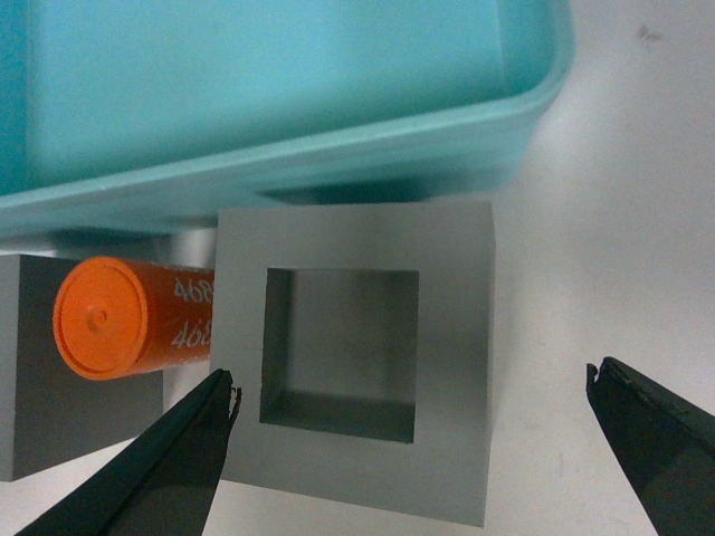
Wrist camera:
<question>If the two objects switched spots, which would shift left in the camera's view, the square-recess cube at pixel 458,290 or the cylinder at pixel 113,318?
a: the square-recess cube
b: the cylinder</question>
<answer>a</answer>
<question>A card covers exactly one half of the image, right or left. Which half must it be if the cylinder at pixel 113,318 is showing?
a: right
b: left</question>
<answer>a</answer>
